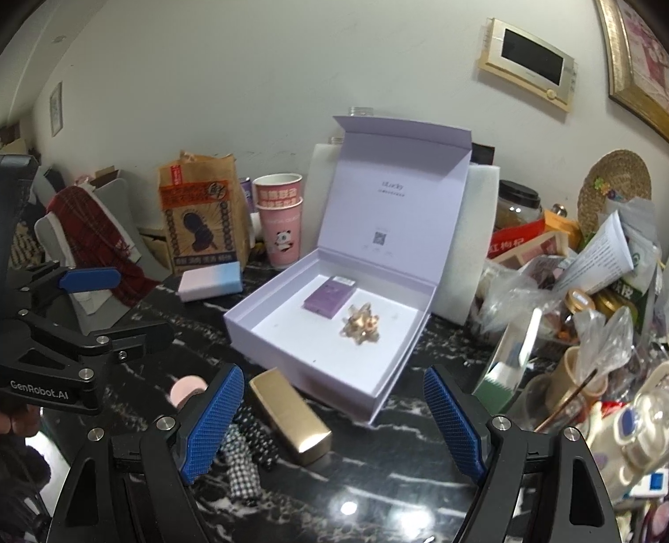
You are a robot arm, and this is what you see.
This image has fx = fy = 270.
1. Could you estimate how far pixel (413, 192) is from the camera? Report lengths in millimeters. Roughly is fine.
409 mm
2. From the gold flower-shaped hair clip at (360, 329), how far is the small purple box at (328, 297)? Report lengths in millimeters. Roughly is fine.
89 mm
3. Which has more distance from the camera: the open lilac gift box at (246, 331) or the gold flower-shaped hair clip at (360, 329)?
the gold flower-shaped hair clip
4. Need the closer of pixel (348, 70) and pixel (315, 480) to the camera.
pixel (315, 480)
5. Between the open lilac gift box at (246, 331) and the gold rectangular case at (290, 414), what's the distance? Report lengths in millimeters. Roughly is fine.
125 mm
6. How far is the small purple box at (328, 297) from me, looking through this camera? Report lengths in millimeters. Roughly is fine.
441 mm
